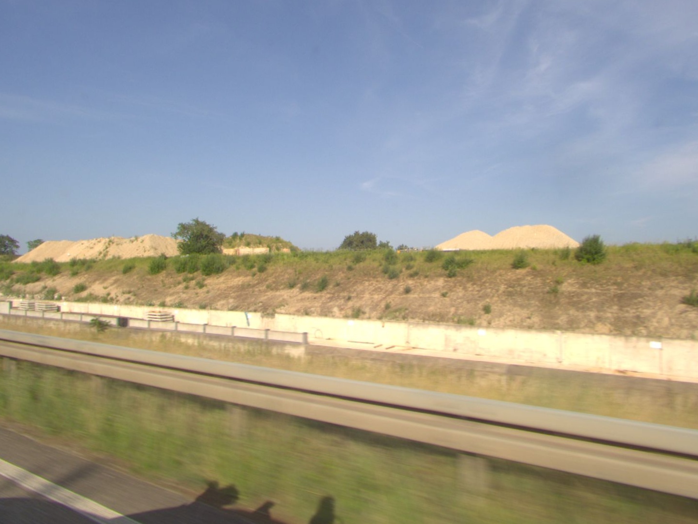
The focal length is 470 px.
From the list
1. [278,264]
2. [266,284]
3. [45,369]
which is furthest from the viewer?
[278,264]

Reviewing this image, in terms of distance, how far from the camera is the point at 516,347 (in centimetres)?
2910

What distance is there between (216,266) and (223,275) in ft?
6.88

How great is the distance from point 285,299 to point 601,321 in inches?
1233

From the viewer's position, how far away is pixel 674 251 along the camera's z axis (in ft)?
135

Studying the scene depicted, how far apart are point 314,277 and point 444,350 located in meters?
27.1

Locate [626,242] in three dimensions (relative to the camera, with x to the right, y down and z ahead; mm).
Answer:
(25876, -1692, 43686)

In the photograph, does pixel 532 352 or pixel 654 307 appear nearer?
pixel 532 352

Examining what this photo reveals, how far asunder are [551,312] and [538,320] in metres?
1.34

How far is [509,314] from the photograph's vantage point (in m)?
38.8

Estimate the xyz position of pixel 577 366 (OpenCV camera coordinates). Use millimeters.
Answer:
(13121, 5811, 26955)

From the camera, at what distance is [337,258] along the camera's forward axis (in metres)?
60.2

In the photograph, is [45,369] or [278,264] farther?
[278,264]

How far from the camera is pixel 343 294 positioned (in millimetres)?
49982

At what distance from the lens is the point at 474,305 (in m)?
41.5

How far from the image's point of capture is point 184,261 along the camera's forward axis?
70656 millimetres

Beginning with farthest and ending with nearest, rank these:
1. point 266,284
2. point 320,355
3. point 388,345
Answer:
1. point 266,284
2. point 388,345
3. point 320,355

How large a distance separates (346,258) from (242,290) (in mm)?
13358

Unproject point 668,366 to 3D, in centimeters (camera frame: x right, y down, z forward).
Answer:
(1696, 535, 2481)

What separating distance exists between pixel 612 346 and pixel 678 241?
78.3ft

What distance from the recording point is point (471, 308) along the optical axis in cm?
4114

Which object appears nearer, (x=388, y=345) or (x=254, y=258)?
(x=388, y=345)

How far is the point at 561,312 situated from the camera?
122 feet
